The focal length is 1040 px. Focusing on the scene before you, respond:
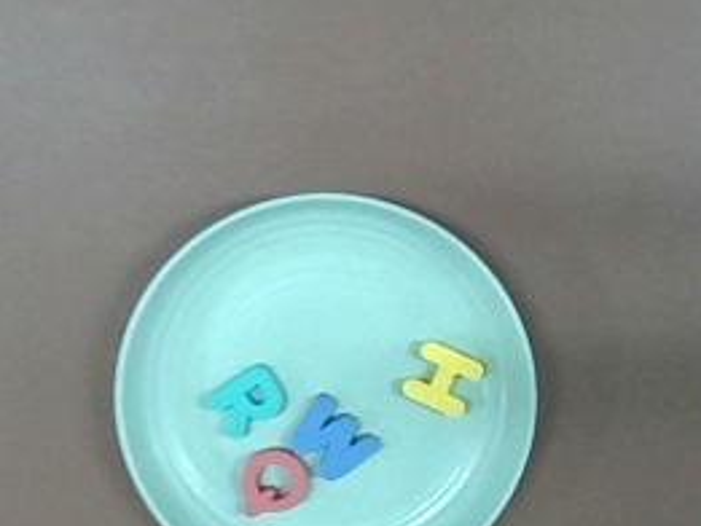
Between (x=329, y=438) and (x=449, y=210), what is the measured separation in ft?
0.417

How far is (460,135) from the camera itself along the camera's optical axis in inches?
20.02

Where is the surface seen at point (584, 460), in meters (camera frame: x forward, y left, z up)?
(0.530, -0.117, -0.100)

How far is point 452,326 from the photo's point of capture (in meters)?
0.513

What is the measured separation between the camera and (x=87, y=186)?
506mm

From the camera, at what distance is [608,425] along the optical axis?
0.528 metres

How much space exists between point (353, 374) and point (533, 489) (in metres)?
0.110

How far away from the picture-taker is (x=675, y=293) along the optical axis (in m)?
0.521

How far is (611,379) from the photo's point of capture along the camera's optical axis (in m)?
0.526

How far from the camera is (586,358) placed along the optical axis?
1.719 ft

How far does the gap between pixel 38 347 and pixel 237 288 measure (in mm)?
105

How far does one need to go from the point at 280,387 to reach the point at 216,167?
11.2 cm

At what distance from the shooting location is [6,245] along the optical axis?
509 mm

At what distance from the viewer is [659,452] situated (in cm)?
53.1

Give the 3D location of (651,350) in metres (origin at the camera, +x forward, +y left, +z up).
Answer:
(0.524, -0.149, -0.043)

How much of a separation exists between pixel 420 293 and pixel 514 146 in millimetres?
85

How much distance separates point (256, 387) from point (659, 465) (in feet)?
0.680

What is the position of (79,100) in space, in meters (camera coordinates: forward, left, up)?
(0.501, 0.132, 0.079)
